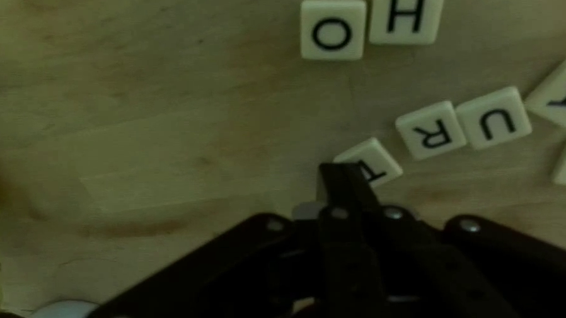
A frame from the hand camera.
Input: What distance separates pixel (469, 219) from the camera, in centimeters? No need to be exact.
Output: 13
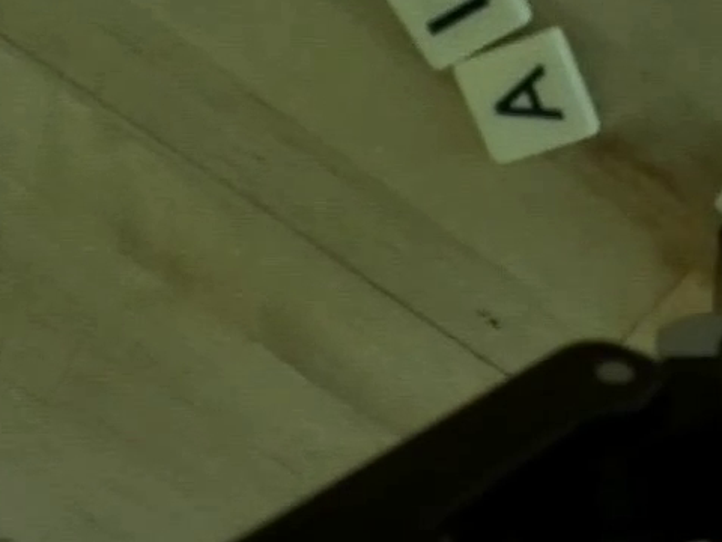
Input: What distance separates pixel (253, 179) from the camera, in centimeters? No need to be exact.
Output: 20
